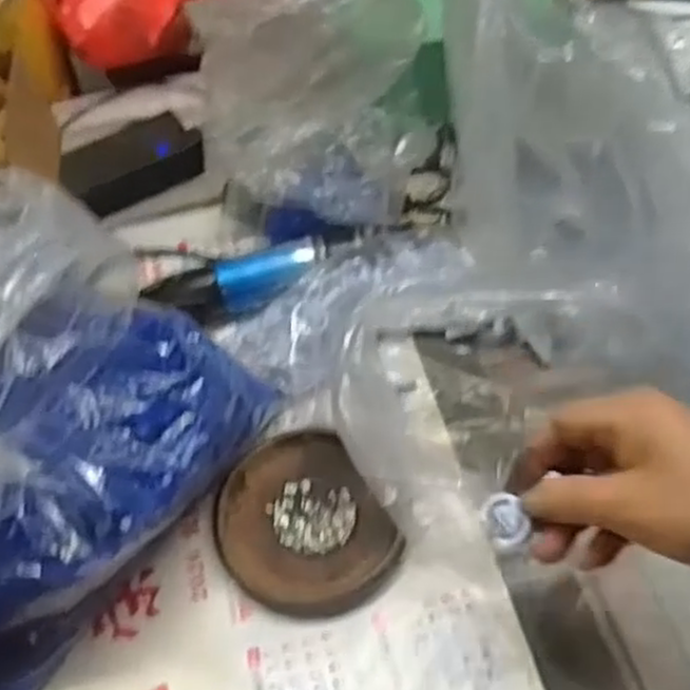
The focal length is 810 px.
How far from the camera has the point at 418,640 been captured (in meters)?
0.446

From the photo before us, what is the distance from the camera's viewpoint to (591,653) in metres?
0.436

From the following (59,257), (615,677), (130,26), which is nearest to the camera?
(59,257)

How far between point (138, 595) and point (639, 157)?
36.8 centimetres

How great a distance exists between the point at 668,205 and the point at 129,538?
1.053 ft

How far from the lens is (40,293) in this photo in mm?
380

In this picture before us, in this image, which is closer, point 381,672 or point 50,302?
point 50,302

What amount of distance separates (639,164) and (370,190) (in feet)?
0.628

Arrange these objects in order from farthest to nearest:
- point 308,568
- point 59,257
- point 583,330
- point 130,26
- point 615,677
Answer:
point 130,26 → point 583,330 → point 308,568 → point 615,677 → point 59,257

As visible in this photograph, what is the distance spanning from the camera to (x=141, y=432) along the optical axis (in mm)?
439

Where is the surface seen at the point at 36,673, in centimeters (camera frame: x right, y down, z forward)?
(-16.7, 17.9, 45.2)

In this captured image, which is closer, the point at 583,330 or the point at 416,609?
the point at 416,609

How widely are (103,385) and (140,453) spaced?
0.041m

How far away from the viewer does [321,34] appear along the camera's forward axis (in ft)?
1.578

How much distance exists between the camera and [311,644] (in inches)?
17.81

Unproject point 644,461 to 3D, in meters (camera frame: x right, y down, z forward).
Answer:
(0.124, 0.048, 0.327)

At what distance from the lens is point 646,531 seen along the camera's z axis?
0.324 metres

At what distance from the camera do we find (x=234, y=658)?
45.2cm

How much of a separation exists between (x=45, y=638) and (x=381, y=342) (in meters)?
0.274

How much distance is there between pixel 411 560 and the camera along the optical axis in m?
0.474

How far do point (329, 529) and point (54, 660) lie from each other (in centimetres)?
16.6

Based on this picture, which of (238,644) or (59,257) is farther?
(238,644)

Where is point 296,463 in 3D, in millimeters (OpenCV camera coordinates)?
(-30, 75, 515)
